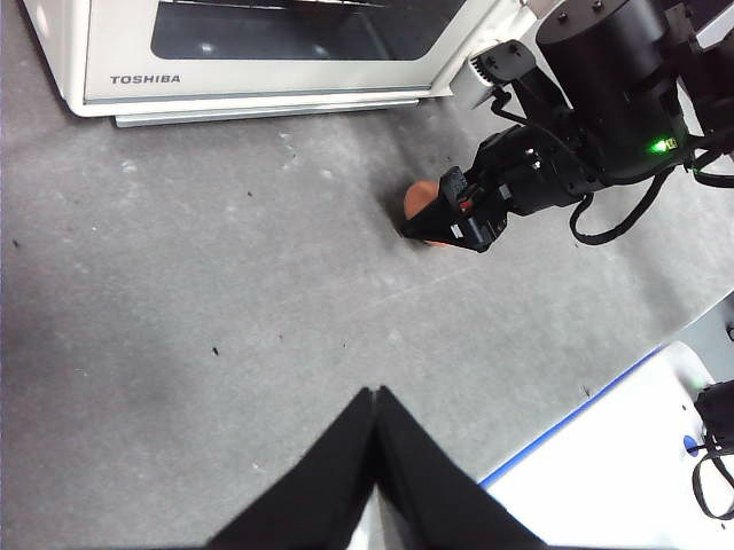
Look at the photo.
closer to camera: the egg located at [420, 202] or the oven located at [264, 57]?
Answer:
The oven is nearer the lens.
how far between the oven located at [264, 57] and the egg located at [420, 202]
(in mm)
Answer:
About 162 mm, straight-line.
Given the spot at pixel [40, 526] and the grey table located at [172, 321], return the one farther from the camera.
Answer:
The grey table located at [172, 321] is further away.
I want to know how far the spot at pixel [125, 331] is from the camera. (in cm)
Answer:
29.9 cm from the camera.
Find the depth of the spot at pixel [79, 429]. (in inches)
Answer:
I'd say 10.6 in.
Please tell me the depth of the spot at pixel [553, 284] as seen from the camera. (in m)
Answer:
Maybe 0.502 m.
